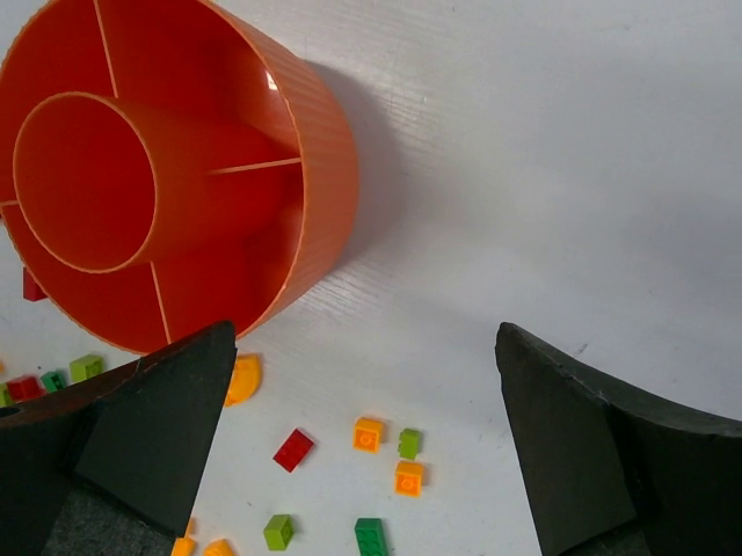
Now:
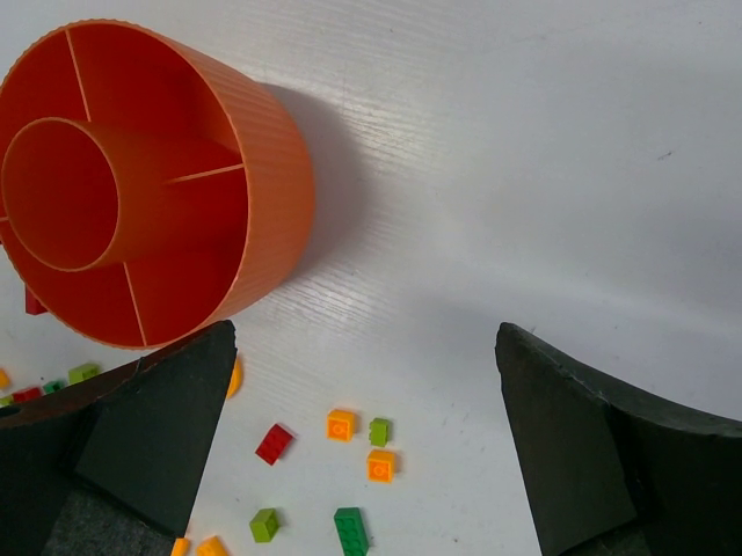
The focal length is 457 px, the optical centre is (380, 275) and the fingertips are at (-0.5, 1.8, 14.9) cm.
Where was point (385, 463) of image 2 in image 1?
[414, 477]
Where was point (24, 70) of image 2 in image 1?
[39, 31]
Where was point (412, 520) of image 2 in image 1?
[437, 534]
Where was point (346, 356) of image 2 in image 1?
[377, 362]
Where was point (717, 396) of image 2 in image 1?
out of view
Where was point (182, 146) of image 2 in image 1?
[221, 130]
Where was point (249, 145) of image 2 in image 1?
[306, 136]
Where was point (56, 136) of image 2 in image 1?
[81, 113]
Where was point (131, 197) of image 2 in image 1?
[169, 190]
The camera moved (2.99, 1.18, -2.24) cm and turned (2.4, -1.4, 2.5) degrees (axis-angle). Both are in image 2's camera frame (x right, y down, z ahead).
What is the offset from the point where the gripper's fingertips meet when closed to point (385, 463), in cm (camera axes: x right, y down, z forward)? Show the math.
Same point in image 1: (414, 477)
Lens distortion: small
With the camera's turn undone = (414, 477) rotated by (-2.4, 1.4, -2.5) degrees = (435, 499)
Shift in x = 435 − 385 = 50 px
Pixels from centre = 435 − 380 = 55 px
Depth = (focal length × move right − pixels from centre × move ahead) ÷ shift = (457 × 2.99 − 55 × (-2.24)) ÷ 50 = (1366.43 − (-123.2)) ÷ 50 = 1489.63 ÷ 50 = 29.8 cm
Right of the camera = (x − centre x) × depth ÷ focal length = (385 − 380) × 29.8 ÷ 457 = 0.3 cm
Down from the camera = (y − centre y) × depth ÷ focal length = (463 − 275) × 29.8 ÷ 457 = 12.3 cm
Offset = (right, down, depth) − fingertips = (0.3, 12.3, 29.8) − (-0.5, 1.8, 14.9) = (0.8, 10.5, 14.9) cm
Between the fingers? no
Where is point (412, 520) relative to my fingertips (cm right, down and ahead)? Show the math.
Same point in image 1: (437, 534)
Lens distortion: small
With the camera's turn undone = (437, 534) rotated by (-2.4, 1.4, -2.5) degrees = (462, 558)
Shift in x = 462 − 412 = 50 px
Pixels from centre = 462 − 380 = 82 px
Depth = (focal length × move right − pixels from centre × move ahead) ÷ shift = (457 × 2.99 − 82 × (-2.24)) ÷ 50 = (1366.43 − (-183.68)) ÷ 50 = 1550.11 ÷ 50 = 31.0 cm
Right of the camera ≈ 2.2 cm
Down from the camera ≈ 16.8 cm
Offset = (right, down, depth) − fingertips = (2.2, 16.8, 31.0) − (-0.5, 1.8, 14.9) = (2.7, 15.0, 16.1) cm
Between the fingers? no
